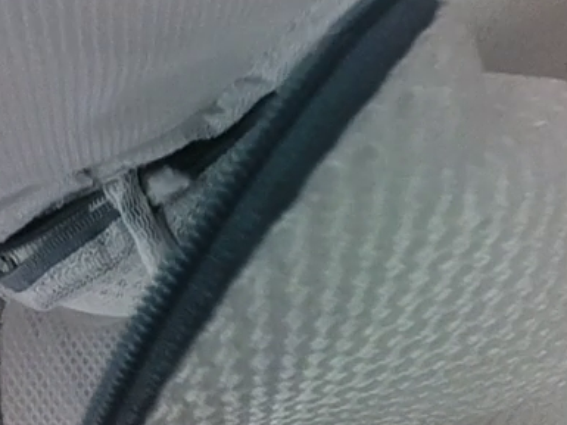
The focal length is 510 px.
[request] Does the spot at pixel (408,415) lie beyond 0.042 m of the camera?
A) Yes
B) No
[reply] A)
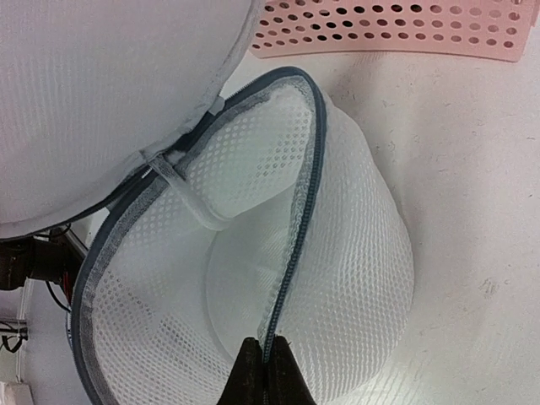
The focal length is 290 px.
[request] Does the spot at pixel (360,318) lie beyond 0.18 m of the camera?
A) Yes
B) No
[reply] B)
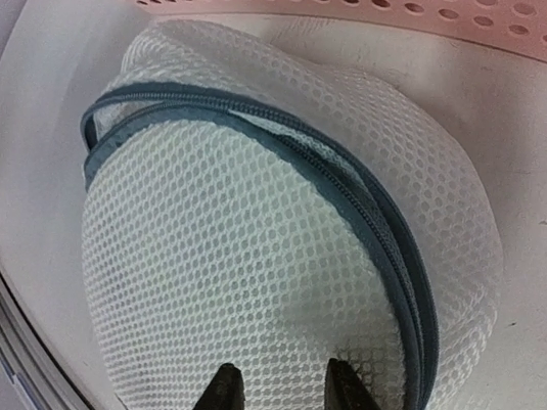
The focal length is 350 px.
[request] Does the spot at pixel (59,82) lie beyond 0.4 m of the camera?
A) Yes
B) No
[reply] B)
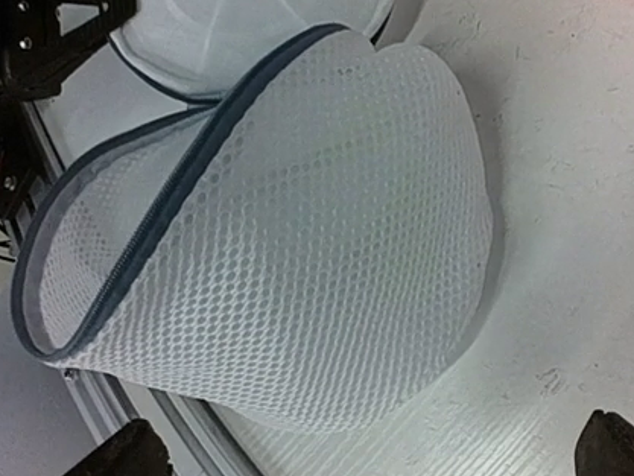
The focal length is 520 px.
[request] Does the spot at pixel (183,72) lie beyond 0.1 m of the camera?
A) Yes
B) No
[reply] A)
